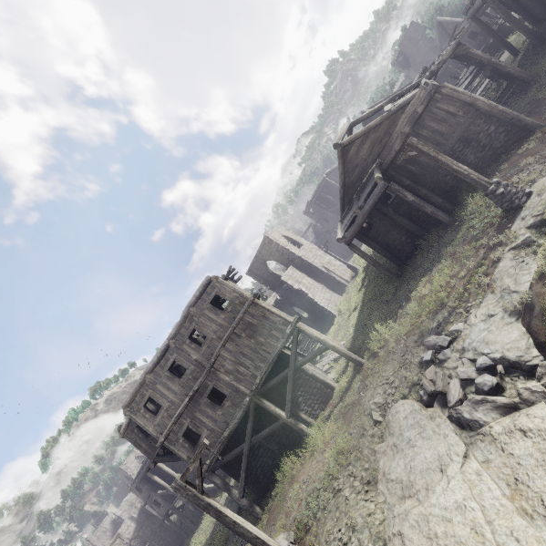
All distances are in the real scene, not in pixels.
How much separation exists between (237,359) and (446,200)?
15.4 m

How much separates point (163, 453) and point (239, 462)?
196 inches

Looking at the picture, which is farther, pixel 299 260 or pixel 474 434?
pixel 299 260

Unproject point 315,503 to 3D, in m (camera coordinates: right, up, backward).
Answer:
(1.57, -8.37, -10.48)

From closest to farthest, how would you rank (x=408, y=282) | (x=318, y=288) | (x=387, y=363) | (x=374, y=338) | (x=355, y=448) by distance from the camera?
(x=355, y=448), (x=387, y=363), (x=374, y=338), (x=408, y=282), (x=318, y=288)

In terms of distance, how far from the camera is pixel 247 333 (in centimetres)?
1686

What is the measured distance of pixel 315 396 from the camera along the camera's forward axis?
1811cm

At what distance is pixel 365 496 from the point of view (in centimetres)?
869

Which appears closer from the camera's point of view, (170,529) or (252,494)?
(252,494)

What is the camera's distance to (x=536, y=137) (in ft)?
44.6

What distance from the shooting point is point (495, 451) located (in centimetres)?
665

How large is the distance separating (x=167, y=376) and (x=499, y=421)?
15.3 m

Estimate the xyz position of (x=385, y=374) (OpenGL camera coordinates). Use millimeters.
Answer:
(5040, -4536, -12913)

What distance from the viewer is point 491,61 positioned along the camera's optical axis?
1716cm

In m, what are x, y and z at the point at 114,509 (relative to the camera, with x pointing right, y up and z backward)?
(-30.74, -46.07, -57.10)

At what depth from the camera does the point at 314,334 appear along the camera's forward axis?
16591mm

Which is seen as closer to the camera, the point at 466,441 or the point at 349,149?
the point at 466,441

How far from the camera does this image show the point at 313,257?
117 feet

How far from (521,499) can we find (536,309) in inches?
184

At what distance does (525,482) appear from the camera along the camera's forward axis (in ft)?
18.5

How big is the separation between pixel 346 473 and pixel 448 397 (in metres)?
4.63

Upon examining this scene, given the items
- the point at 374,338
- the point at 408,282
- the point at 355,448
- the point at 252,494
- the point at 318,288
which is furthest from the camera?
the point at 318,288

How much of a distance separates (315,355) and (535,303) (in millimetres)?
10629
